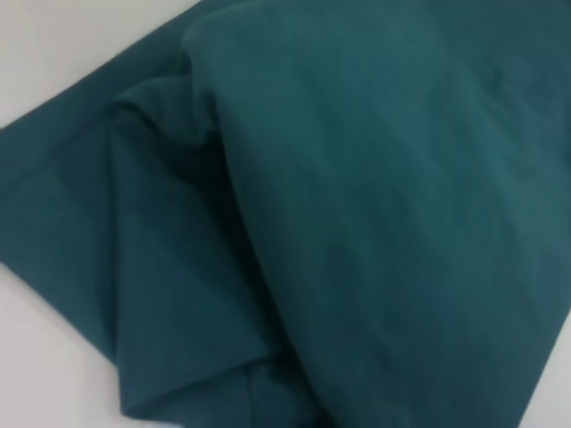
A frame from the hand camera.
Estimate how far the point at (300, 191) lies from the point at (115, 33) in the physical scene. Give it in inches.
Approximately 5.1 inches

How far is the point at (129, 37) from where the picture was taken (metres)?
Approximately 0.273 metres

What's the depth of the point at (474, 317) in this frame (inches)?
Approximately 9.2 inches

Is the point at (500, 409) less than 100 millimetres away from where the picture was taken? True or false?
False

